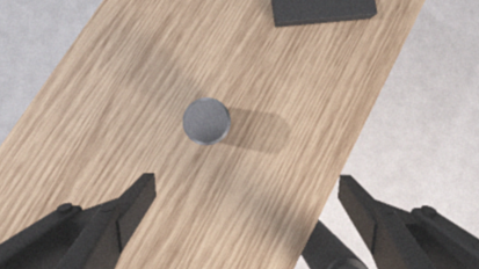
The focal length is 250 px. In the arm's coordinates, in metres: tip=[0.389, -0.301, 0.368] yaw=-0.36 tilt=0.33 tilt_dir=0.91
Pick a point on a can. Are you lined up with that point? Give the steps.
Can: pixel (207, 121)
Where the gripper would land: (228, 141)
Offset right in the image ≈ -0.033 m
Offset up in the image ≈ 0.034 m
Image right, in the arm's axes = (cos(yaw), sin(yaw)) = (cos(-0.36), sin(-0.36)) = (0.936, -0.352)
Image up, in the arm's axes = (-sin(yaw), cos(yaw)) = (0.352, 0.936)
Move = offset right × image right + offset up × image up = -0.033 × (0.936, -0.352) + 0.034 × (0.352, 0.936) = (-0.019, 0.043) m
Goal = tip + move = (0.389, -0.301) + (-0.019, 0.043) = (0.370, -0.258) m
Length of the move = √((-0.019)² + 0.043²) = 0.047 m
Lined up (within 0.02 m)? 0.047 ≥ 0.02, so no
